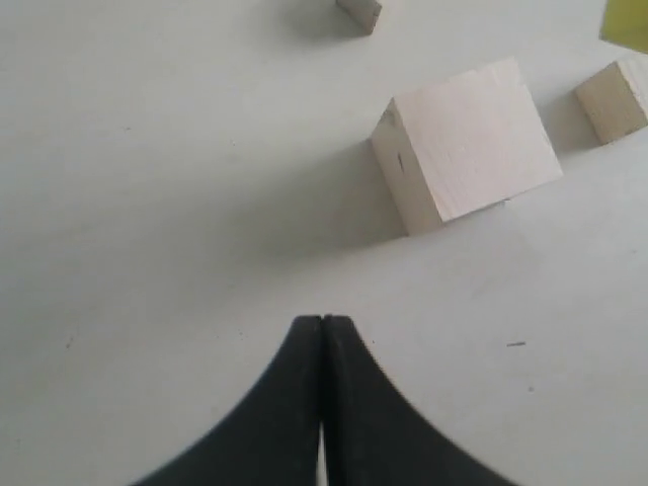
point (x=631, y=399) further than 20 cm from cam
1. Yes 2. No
1
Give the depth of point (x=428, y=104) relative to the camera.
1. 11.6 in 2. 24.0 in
1
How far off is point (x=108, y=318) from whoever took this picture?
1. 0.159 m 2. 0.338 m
2
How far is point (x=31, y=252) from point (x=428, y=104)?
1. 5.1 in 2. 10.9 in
2
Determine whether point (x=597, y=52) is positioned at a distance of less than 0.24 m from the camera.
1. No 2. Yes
1
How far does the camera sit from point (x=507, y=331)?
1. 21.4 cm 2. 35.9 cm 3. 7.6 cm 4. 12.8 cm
2
